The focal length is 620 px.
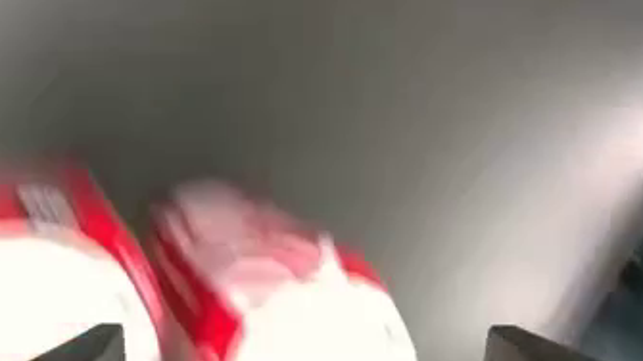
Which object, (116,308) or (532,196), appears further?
(532,196)

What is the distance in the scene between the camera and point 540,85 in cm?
33.8

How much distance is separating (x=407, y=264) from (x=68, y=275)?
21.8 centimetres

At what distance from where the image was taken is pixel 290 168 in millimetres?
286

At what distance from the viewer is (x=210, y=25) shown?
259 millimetres

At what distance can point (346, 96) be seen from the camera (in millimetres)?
291

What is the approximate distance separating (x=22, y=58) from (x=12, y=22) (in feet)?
0.044

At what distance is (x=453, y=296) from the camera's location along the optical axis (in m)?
0.344

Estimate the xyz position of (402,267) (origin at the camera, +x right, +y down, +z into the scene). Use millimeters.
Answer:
(41, 46, 325)

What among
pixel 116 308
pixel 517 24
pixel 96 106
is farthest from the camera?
pixel 517 24

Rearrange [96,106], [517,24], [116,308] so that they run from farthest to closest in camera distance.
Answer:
[517,24] → [96,106] → [116,308]

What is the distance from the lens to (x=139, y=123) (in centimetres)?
25.3

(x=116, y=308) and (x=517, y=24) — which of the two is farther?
(x=517, y=24)

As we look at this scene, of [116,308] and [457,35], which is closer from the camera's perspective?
[116,308]

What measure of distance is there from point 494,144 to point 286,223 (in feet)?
0.389

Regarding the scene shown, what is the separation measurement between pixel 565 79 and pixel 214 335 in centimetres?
25.7

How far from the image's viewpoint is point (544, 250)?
1.197 ft

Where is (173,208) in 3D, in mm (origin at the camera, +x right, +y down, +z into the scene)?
(-64, 12, 263)

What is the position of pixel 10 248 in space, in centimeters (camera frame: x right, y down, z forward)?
(-6.7, 1.4, 12.7)

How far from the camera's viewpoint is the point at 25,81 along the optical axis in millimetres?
231

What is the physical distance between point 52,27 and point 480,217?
22.8 cm

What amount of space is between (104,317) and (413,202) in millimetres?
206

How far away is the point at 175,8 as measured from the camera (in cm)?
25.2
